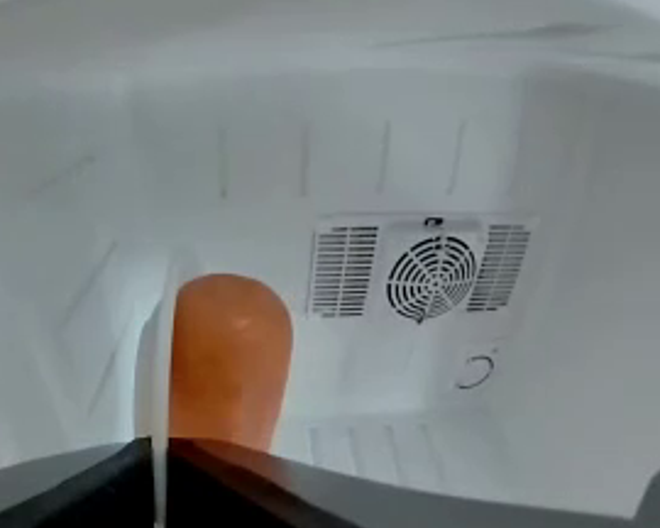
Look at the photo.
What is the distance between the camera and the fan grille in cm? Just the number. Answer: 34.7
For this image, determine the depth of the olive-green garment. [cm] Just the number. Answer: not in the image
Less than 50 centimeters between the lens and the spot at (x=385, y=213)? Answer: yes
